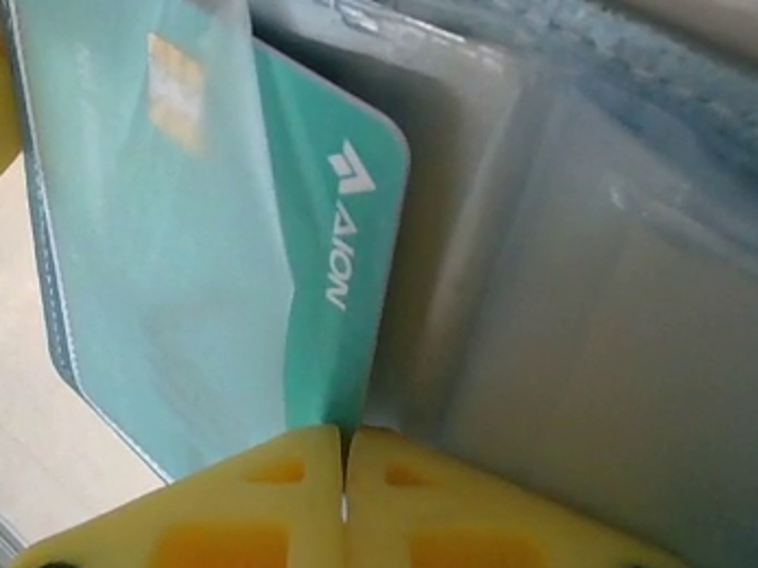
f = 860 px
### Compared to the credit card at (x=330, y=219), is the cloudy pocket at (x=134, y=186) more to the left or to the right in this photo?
left

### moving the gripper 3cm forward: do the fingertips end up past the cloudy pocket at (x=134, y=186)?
Yes.

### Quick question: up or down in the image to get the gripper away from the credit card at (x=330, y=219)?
down

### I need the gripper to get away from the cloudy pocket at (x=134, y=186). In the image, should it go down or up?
down

